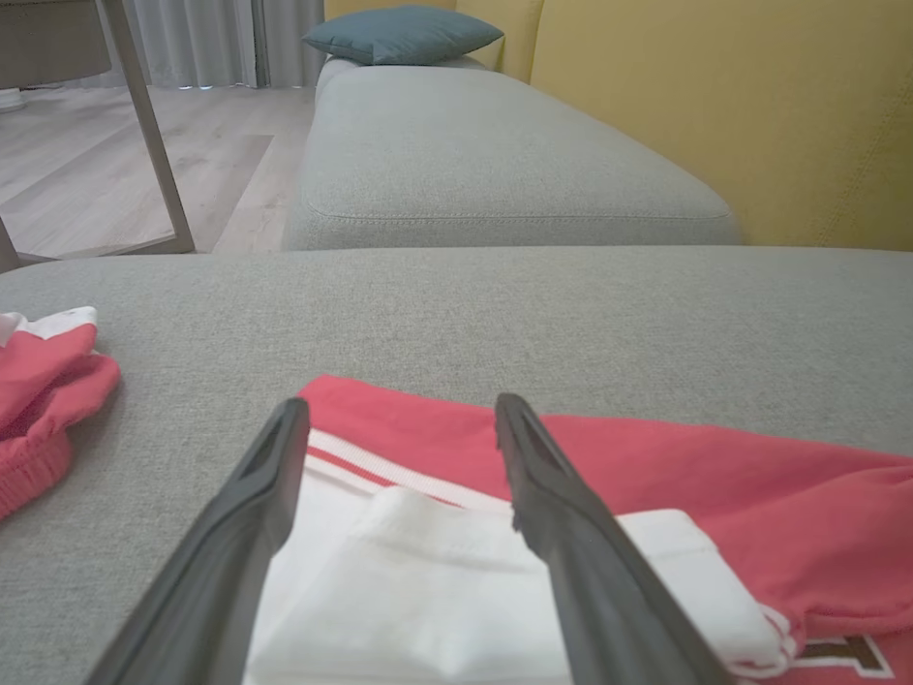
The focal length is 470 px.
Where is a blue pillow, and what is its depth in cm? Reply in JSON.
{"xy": [410, 35], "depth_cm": 138.0}
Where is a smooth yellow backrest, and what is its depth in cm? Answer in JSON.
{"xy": [832, 105], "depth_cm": 49.0}
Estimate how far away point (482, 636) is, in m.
0.118
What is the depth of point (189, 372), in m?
0.230
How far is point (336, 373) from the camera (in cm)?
22.8
